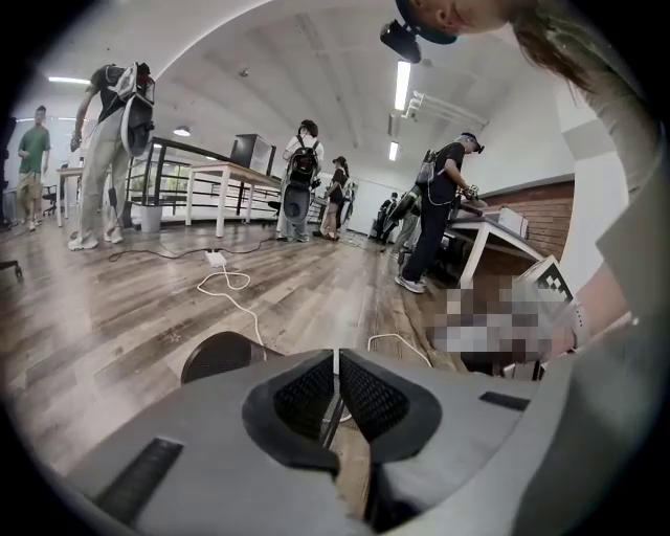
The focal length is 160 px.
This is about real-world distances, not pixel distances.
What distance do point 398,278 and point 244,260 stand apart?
140.0cm

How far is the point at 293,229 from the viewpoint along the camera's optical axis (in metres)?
2.065

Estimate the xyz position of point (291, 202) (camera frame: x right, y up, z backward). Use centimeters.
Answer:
(-52.3, 77.6, -169.8)

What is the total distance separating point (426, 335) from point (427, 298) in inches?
25.85

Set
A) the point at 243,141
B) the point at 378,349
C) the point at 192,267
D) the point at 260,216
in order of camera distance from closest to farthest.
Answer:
the point at 378,349 → the point at 192,267 → the point at 243,141 → the point at 260,216

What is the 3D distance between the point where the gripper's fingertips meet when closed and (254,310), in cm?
65.2

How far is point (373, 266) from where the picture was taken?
6.336 ft

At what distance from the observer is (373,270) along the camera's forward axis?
1.734 m

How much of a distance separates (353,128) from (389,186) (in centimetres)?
245.5

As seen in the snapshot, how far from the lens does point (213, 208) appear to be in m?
2.010

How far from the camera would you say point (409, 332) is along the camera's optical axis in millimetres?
776

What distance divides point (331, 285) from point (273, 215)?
9.920ft

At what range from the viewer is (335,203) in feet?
9.157

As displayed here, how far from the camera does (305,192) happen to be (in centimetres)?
171.7

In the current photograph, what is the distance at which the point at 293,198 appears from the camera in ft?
5.547

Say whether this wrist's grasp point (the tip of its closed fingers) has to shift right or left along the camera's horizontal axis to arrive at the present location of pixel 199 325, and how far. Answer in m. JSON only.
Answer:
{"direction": "left", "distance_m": 0.507}

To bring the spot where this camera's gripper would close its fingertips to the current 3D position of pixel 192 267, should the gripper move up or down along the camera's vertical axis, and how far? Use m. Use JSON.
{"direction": "up", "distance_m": 0.068}

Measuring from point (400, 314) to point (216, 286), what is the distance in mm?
1073

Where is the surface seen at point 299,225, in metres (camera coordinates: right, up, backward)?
(-0.516, 0.617, -2.121)

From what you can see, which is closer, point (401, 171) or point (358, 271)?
point (358, 271)

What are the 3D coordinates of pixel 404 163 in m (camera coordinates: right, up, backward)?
(2.511, 3.953, -4.967)

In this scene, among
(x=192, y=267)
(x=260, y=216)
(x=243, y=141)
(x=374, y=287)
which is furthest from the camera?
(x=260, y=216)

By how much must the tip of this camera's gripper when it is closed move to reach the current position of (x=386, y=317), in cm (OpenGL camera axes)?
(28.1, -22.5, -76.4)

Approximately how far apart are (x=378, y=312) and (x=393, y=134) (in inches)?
170.10

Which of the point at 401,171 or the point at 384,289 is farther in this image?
the point at 401,171

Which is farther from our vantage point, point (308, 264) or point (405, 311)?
point (308, 264)

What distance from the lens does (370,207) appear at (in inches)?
227.96
